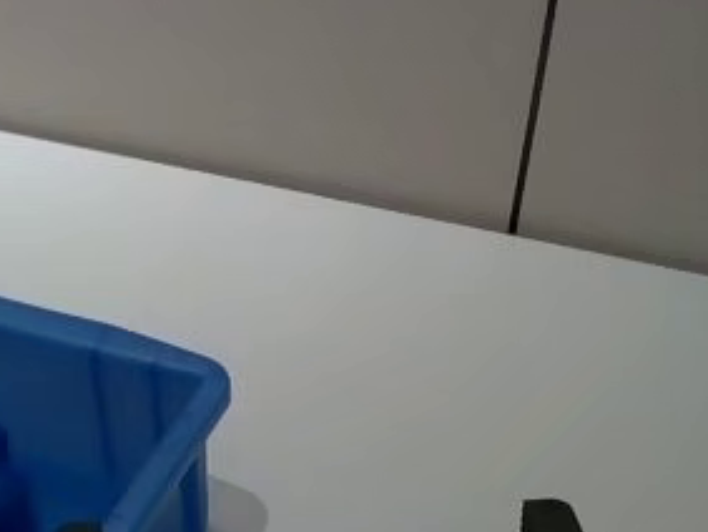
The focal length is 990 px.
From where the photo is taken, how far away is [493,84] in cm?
50.7

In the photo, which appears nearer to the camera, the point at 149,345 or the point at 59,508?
the point at 149,345

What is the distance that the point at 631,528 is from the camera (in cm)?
38.0

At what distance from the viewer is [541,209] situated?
0.538 m

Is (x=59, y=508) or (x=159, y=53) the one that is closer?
(x=59, y=508)

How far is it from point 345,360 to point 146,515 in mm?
179

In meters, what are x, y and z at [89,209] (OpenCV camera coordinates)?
(-0.147, -0.031, 0.540)

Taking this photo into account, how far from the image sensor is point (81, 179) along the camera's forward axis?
563 mm

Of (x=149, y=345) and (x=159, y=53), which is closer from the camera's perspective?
(x=149, y=345)

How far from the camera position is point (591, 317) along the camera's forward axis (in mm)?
483

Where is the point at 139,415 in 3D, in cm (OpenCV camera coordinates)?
(-7.7, 5.4, 35.0)

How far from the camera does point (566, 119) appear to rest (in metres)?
0.506

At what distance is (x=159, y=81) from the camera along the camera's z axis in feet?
1.853

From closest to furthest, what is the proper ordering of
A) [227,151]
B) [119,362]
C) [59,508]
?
[119,362] < [59,508] < [227,151]

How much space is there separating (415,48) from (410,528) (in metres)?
0.249

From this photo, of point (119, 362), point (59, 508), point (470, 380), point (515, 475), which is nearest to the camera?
point (119, 362)

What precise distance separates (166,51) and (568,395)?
0.289 meters

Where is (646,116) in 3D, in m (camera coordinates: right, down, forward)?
(0.141, -0.072, 0.493)

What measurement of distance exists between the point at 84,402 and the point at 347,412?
4.62 inches

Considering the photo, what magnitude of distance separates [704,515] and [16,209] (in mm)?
377

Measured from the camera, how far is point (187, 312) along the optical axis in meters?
0.473

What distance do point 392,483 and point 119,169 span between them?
0.915ft

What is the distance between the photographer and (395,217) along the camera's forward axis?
0.548m
